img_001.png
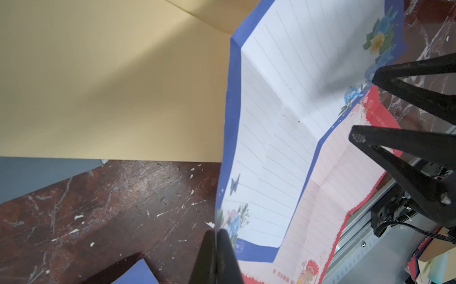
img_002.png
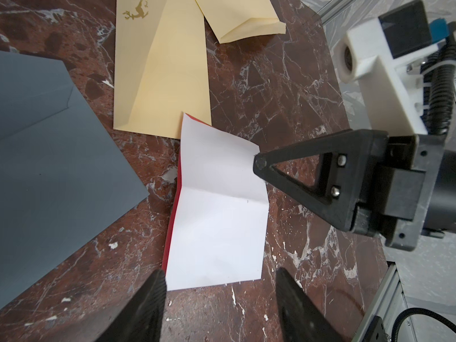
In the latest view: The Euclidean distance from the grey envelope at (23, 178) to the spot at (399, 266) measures 82.3 centimetres.
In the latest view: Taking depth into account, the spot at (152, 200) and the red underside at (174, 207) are 2.3 centimetres apart.
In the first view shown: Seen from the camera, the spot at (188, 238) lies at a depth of 18.9 centimetres.
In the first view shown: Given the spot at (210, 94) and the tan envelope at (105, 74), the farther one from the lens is the spot at (210, 94).
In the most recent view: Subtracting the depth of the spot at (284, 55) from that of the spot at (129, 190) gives -23.1 centimetres.
